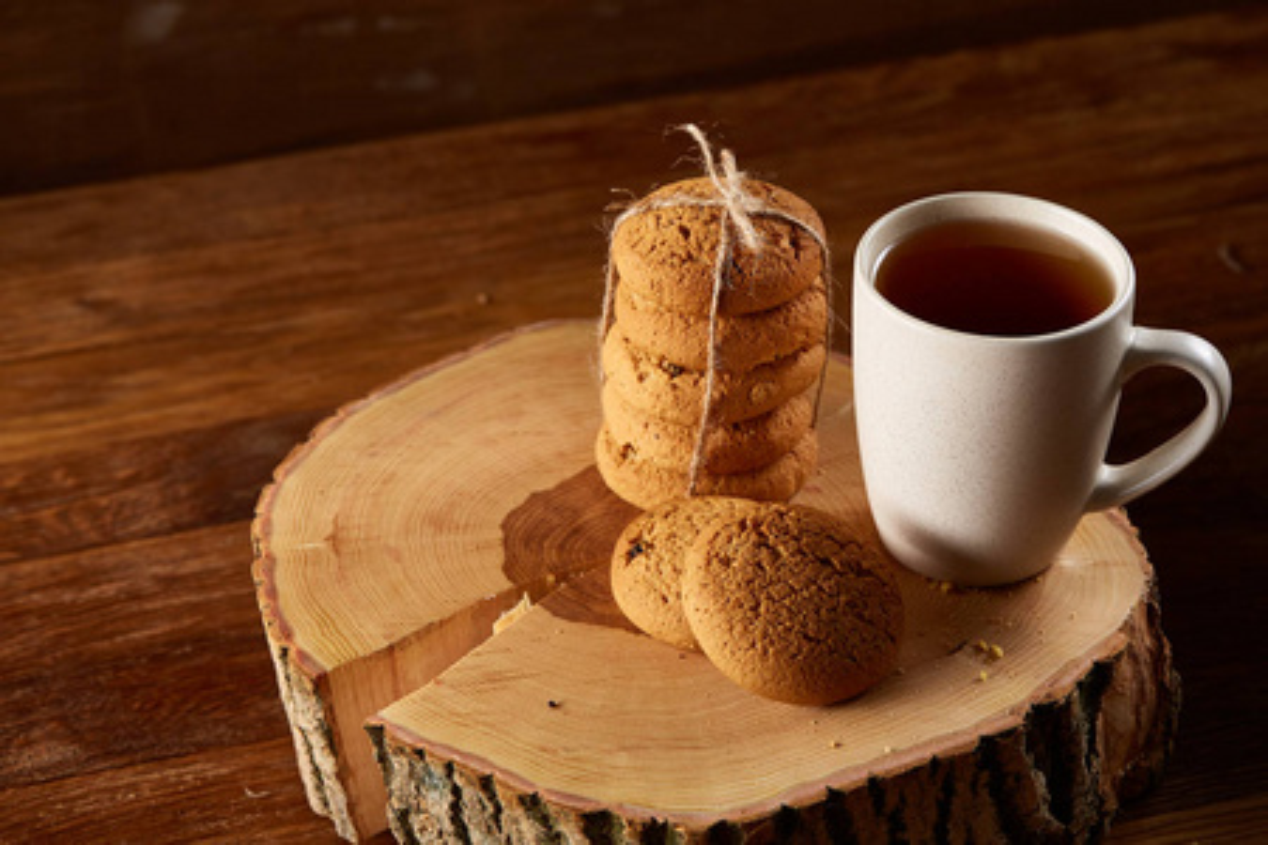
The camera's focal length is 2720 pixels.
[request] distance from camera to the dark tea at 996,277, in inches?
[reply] 32.8
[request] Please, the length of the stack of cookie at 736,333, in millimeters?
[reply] 98
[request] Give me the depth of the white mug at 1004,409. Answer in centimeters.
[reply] 79.5
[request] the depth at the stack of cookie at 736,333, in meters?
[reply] 0.830
